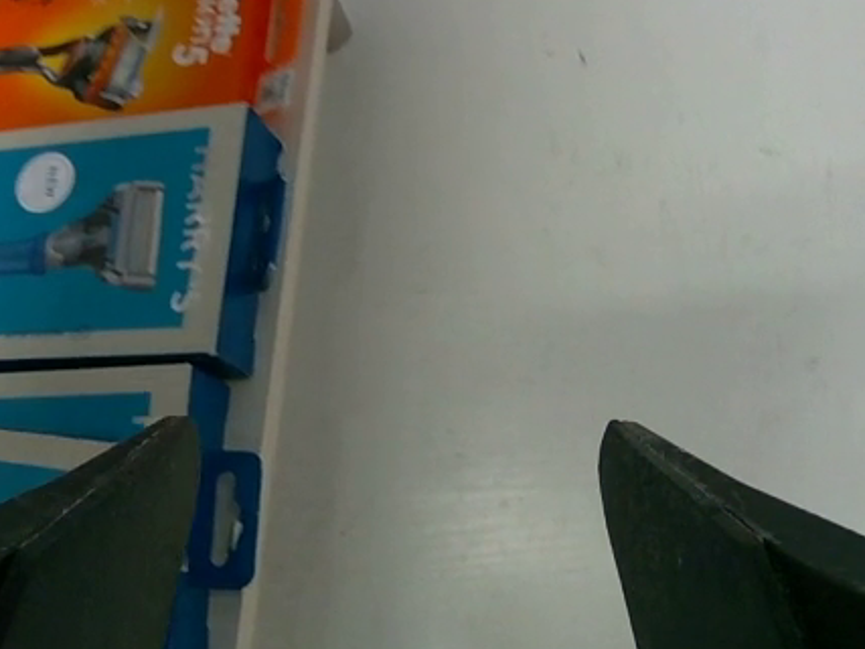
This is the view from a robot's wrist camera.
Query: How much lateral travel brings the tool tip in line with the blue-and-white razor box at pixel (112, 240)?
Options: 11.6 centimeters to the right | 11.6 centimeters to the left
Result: 11.6 centimeters to the left
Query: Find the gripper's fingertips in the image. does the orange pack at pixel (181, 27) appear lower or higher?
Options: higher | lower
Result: higher
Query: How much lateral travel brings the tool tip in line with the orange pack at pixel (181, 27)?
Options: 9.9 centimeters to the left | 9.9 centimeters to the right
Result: 9.9 centimeters to the left
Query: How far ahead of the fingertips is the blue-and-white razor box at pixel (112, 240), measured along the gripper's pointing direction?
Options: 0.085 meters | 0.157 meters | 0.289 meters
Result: 0.157 meters
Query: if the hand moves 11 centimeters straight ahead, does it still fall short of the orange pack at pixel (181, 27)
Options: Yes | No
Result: Yes
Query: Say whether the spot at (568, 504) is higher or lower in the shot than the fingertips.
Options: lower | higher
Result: lower
